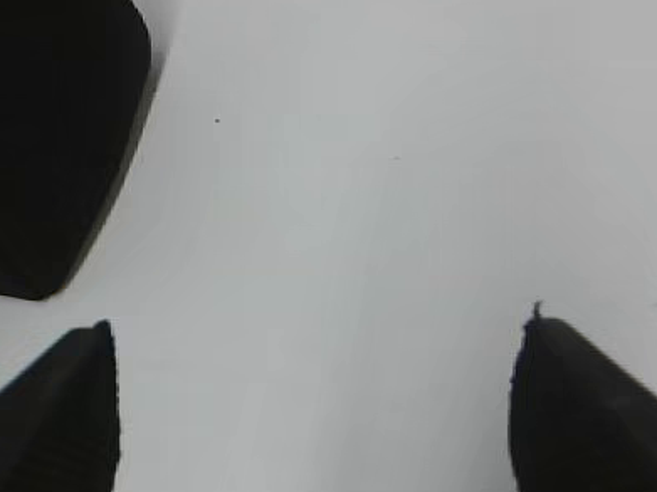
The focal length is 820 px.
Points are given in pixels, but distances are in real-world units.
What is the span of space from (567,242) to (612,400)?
32.0 cm

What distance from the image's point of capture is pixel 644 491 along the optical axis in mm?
81

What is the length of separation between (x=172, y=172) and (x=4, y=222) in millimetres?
99

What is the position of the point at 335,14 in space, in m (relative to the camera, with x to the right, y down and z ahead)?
(0.004, -0.133, 0.467)

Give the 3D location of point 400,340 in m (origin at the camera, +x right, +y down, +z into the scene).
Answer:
(0.034, 0.044, 0.387)

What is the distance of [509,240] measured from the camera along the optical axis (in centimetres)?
40.5

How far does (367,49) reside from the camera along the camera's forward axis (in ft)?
1.50

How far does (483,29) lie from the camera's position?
459 mm

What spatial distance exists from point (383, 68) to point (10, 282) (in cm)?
22.2

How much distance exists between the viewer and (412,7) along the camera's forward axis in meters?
0.47

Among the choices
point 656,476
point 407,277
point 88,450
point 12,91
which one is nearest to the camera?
point 656,476

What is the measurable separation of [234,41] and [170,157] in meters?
0.08

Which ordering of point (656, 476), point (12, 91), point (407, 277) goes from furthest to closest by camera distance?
point (407, 277) > point (12, 91) > point (656, 476)

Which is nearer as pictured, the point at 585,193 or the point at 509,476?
the point at 509,476

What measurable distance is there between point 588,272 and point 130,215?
9.00 inches

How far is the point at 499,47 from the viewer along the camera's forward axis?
1.486ft

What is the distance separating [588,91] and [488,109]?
0.06 meters

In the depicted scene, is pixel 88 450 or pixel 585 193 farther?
pixel 585 193

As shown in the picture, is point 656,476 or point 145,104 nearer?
point 656,476

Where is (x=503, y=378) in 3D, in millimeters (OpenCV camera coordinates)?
(79, 60, 378)

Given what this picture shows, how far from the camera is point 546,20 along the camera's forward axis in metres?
0.46

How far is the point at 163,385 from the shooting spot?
1.256ft

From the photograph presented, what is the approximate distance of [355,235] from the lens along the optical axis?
41.0 cm
